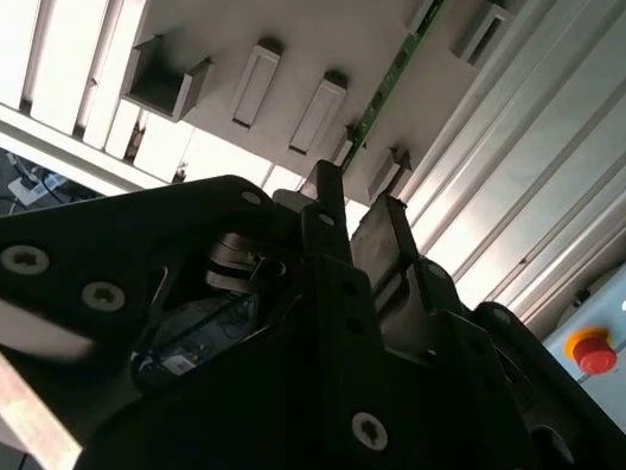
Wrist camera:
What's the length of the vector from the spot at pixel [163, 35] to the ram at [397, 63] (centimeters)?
15.2cm
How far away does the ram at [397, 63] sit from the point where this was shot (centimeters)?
29.4cm
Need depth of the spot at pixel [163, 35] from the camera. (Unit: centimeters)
30.2cm
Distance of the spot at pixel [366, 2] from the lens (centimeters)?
28.3cm
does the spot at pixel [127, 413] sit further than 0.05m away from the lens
Yes
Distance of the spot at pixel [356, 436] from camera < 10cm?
Yes
